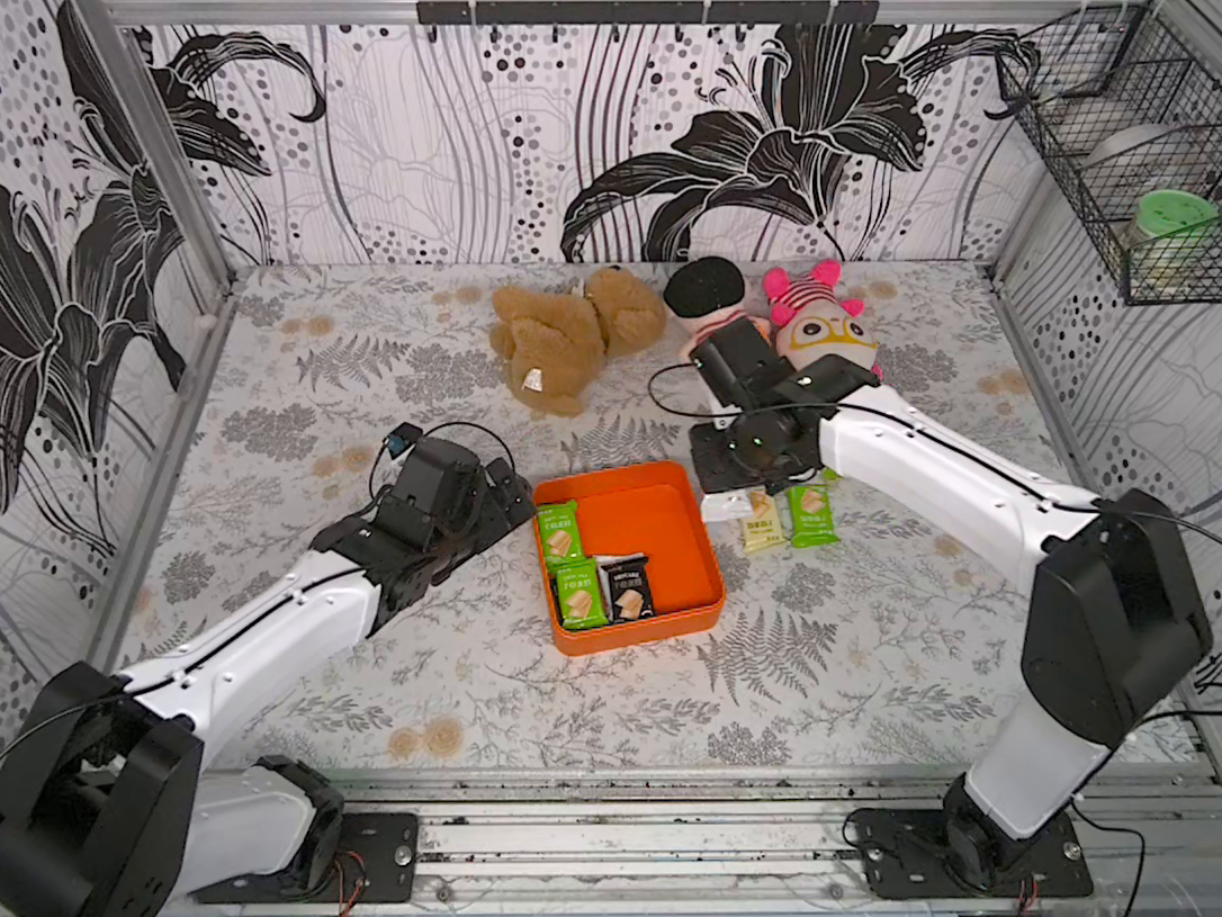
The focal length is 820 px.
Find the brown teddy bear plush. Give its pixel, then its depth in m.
(555, 348), 1.012 m
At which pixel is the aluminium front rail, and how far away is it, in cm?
(618, 836), 76.9 cm
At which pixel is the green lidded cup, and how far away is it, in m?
(1166, 250), 0.829 m
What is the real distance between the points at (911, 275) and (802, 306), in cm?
23.8
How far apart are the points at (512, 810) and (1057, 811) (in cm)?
46.4
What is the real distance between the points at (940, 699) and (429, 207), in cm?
87.8
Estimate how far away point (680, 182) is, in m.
1.170
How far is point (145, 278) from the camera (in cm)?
107.3
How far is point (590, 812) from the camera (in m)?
0.783
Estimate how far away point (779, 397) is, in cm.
63.4
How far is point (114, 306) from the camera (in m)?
1.012
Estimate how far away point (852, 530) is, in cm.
96.8
